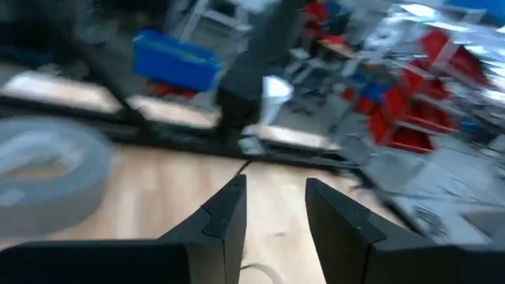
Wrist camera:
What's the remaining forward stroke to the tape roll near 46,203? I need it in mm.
About 96mm.

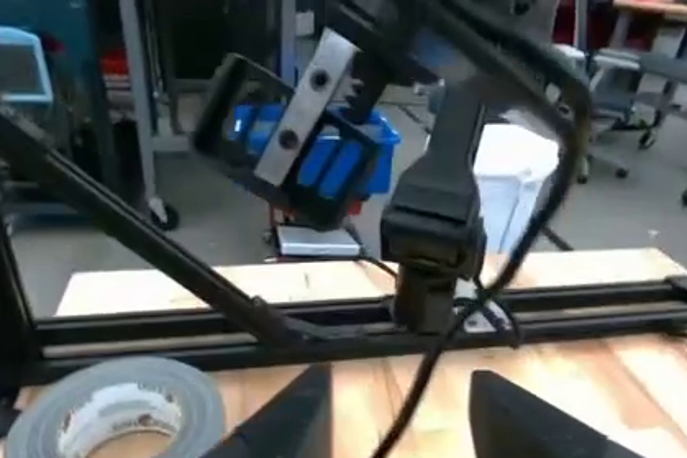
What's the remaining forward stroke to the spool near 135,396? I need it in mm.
About 239mm.

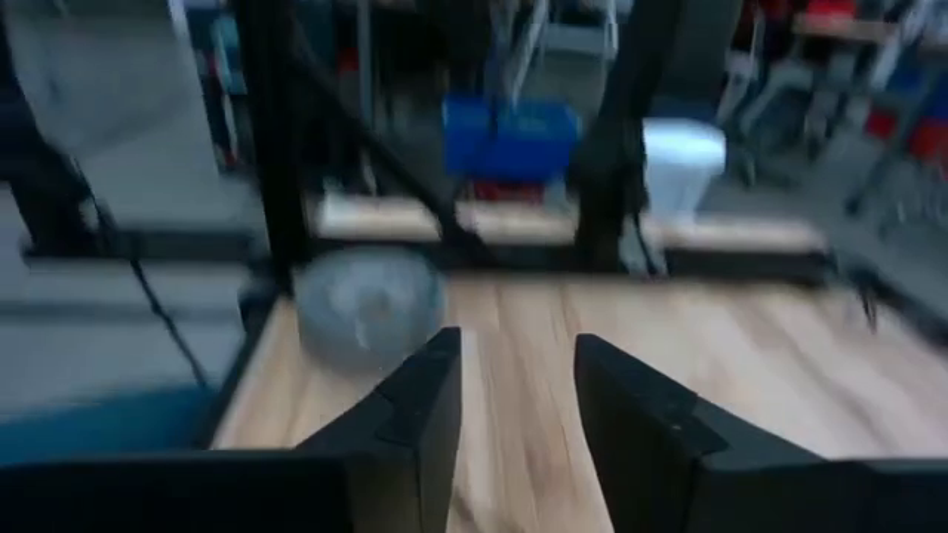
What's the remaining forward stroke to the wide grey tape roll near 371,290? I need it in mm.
About 339mm.

